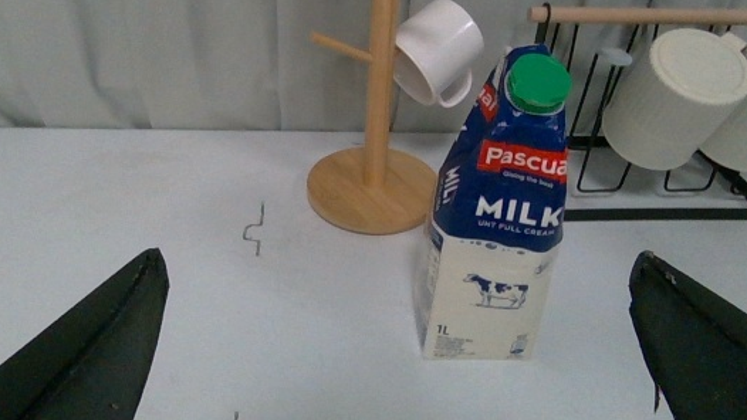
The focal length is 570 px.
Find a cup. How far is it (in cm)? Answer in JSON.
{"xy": [439, 41], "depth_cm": 46.8}
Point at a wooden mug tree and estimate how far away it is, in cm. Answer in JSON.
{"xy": [372, 188], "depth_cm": 52.9}
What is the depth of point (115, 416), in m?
0.083
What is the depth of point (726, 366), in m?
0.078
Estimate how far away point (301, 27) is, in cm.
54.2
